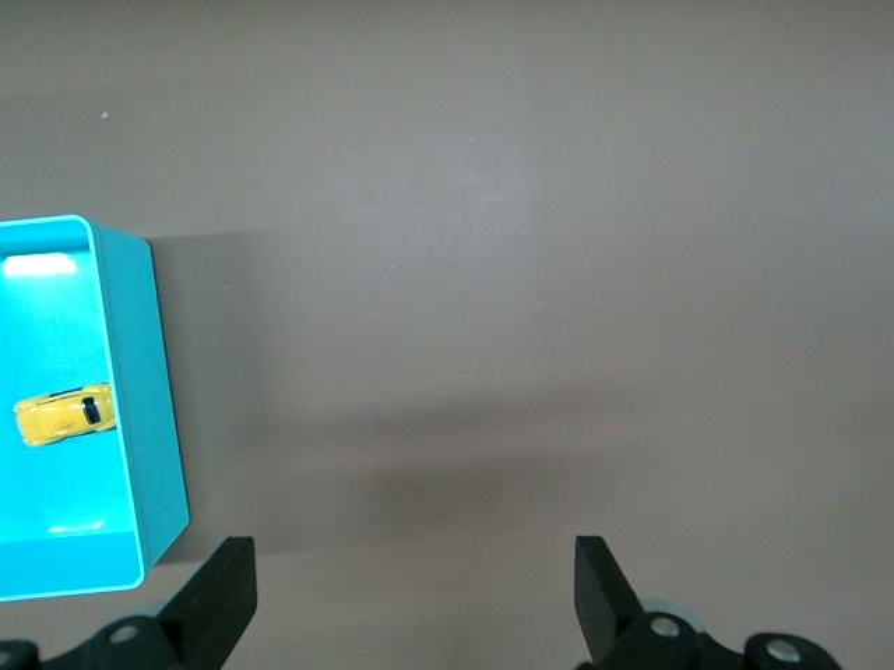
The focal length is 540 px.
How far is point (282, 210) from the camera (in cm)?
53.2
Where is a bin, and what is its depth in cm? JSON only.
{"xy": [151, 419], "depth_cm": 50.2}
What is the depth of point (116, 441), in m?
0.56
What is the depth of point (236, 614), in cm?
13.7
